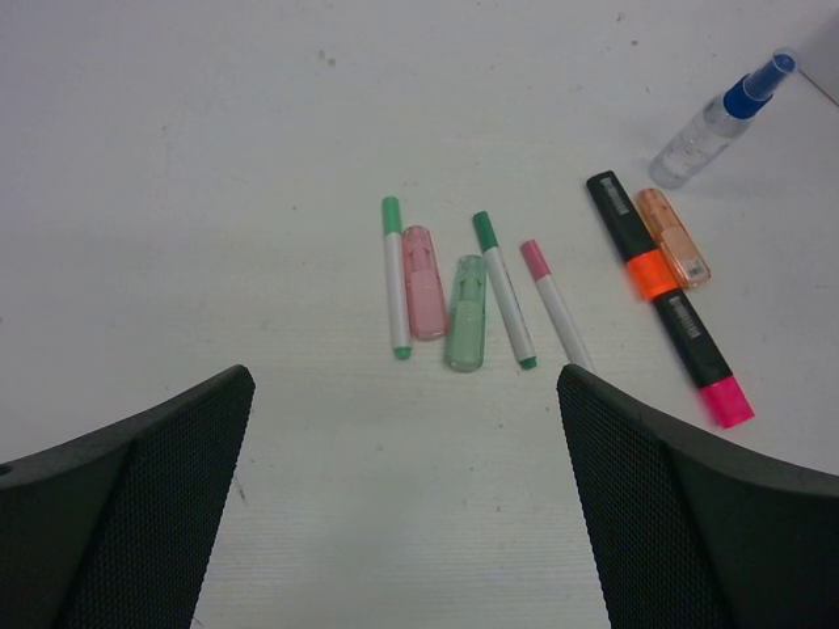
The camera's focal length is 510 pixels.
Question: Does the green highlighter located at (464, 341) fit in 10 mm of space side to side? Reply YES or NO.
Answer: NO.

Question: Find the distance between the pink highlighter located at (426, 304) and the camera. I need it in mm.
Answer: 366 mm.

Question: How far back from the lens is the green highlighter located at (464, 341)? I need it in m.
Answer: 0.362 m.

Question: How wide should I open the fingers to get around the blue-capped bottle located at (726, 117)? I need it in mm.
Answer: 30 mm.

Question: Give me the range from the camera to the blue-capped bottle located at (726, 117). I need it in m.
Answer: 0.327 m.

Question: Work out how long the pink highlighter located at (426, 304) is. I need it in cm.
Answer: 8.7 cm.

